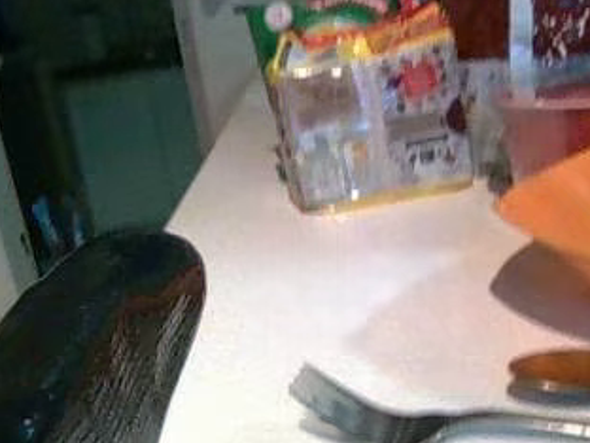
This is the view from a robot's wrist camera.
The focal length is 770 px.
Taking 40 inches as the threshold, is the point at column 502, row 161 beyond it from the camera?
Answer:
Nope.
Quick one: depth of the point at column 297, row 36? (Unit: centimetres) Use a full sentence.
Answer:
The camera sees the point at column 297, row 36 at a depth of 60 centimetres.
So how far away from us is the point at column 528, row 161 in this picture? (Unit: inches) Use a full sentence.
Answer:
The range from the camera to the point at column 528, row 161 is 19 inches.
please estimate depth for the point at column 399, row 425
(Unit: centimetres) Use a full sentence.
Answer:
The point at column 399, row 425 sits 29 centimetres from the camera.
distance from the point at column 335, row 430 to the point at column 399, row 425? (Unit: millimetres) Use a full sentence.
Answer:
Taking depth into account, the point at column 335, row 430 and the point at column 399, row 425 are 26 millimetres apart.
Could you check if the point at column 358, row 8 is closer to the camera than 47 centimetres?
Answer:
Nope.
